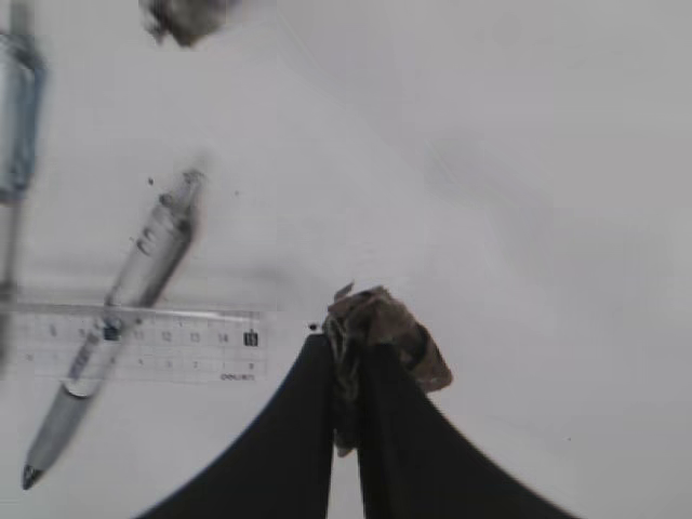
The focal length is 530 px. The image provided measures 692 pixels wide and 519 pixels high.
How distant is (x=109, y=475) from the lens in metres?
0.227

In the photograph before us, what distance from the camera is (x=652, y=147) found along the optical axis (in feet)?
0.596

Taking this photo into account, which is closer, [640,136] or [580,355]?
[640,136]

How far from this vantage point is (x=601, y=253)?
0.195m

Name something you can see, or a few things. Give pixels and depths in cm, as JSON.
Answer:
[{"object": "crumpled paper scrap", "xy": [378, 336], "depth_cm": 11.1}]

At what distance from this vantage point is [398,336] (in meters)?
0.112

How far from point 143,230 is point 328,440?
12.1 cm

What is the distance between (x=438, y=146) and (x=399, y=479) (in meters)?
0.133

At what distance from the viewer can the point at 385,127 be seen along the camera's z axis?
7.05 inches

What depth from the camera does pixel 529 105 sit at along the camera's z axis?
17.7cm

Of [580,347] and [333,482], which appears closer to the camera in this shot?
[580,347]

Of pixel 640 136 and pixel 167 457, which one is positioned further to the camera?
pixel 167 457

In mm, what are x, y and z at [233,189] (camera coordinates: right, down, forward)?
(-40, -17, 187)

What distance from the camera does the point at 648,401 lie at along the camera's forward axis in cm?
21.6

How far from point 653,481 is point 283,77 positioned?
225mm

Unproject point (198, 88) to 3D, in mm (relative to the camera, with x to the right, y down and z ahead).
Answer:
(-49, -50, 174)

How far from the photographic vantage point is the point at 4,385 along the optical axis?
0.212 m

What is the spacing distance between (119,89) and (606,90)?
159 millimetres
